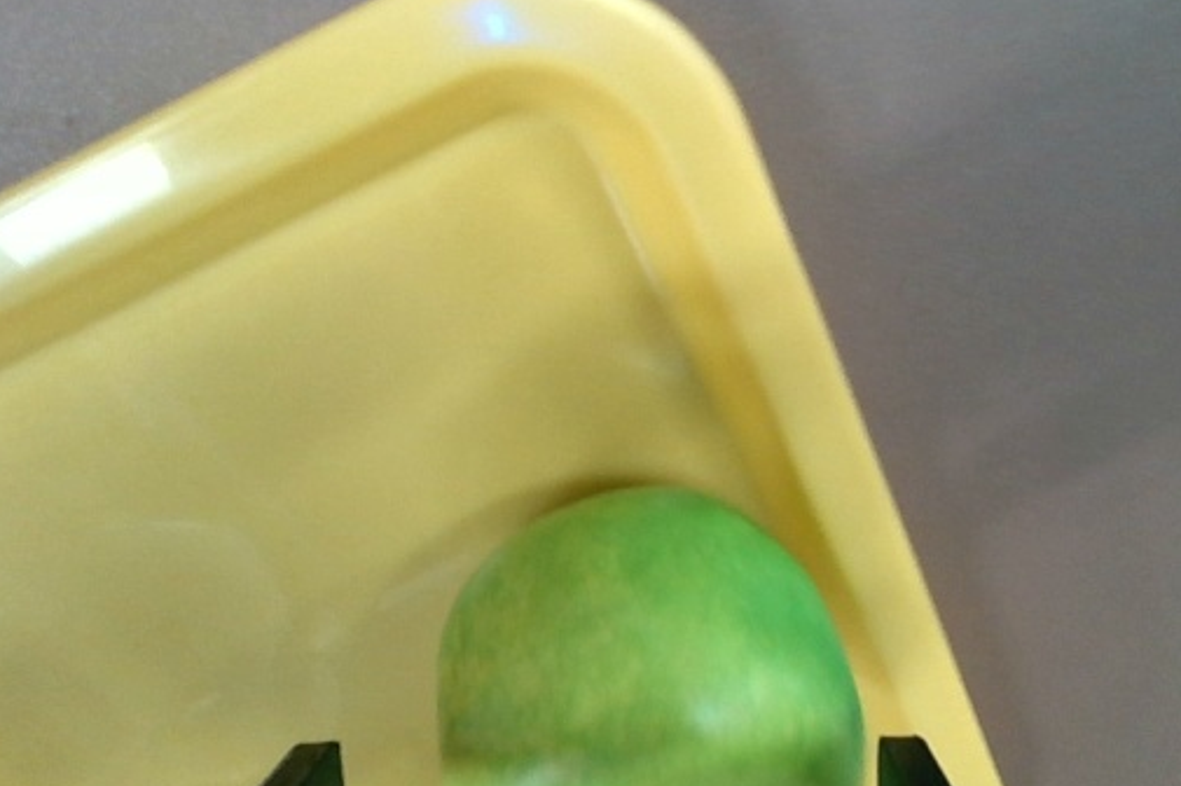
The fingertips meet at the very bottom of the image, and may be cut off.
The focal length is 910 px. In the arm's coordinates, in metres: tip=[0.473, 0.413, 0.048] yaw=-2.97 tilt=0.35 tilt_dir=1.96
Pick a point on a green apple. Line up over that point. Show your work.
Green apple: at (646, 709)
Spot straight below the gripper: (612, 756)
Offset right in the picture ≈ 0.006 m
Offset up in the picture ≈ 0.021 m
Picture right, in the arm's axes = (cos(yaw), sin(yaw)) = (cos(-2.97), sin(-2.97)) = (-0.985, -0.171)
Picture up, in the arm's axes = (-sin(yaw), cos(yaw)) = (0.171, -0.985)
Move = offset right · picture right + offset up · picture up = 0.006 · (-0.985, -0.171) + 0.021 · (0.171, -0.985) = (-0.002, -0.022) m
Target = tip + move = (0.473, 0.413) + (-0.002, -0.022) = (0.471, 0.391) m
Length of the move = √((-0.002)² + (-0.022)²) = 0.022 m
Lined up already (within 0.02 m)? 0.022 ≥ 0.02, so no
